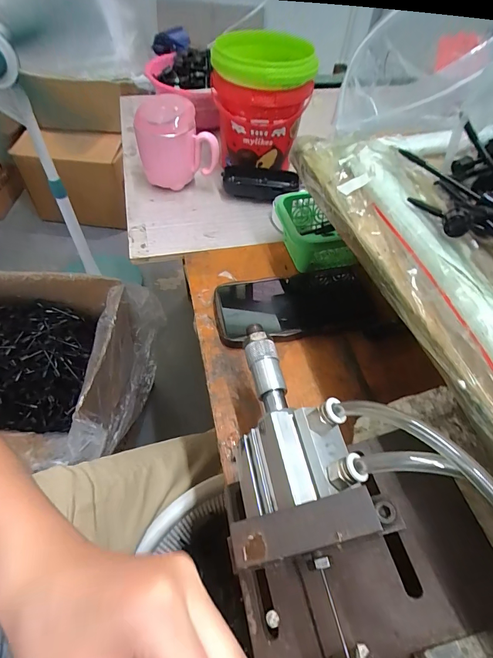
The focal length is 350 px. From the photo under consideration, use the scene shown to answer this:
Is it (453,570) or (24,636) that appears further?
(453,570)

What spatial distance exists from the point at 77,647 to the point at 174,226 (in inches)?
16.28

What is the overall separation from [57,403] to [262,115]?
682mm

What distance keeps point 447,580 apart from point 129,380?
27.64 inches

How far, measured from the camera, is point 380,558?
207 millimetres

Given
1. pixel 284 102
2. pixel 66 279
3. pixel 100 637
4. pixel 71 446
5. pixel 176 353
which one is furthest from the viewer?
pixel 176 353

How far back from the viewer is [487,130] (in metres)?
0.319

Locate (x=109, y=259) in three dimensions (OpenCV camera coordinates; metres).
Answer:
(-0.545, -0.274, 1.392)

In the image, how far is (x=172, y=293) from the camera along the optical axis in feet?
4.181

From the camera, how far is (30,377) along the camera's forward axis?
29.07 inches

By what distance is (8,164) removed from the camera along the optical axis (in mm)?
1416

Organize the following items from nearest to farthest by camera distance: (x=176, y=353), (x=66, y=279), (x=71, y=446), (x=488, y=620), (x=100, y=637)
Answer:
1. (x=100, y=637)
2. (x=488, y=620)
3. (x=71, y=446)
4. (x=66, y=279)
5. (x=176, y=353)

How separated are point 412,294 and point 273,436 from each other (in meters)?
0.118

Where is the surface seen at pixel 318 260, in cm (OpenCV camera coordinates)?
(8.1, -7.7, 39.6)

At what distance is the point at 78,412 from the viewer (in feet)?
1.914

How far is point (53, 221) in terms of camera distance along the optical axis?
60.86 inches

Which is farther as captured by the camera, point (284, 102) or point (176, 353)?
point (176, 353)

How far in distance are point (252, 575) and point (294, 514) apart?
87 millimetres

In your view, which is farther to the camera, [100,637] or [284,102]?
[284,102]

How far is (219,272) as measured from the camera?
406 millimetres

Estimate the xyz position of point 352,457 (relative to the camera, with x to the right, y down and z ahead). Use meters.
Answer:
(0.055, 0.066, 0.182)

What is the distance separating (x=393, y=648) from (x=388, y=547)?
4.6 centimetres

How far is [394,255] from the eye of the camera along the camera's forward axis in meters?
0.229
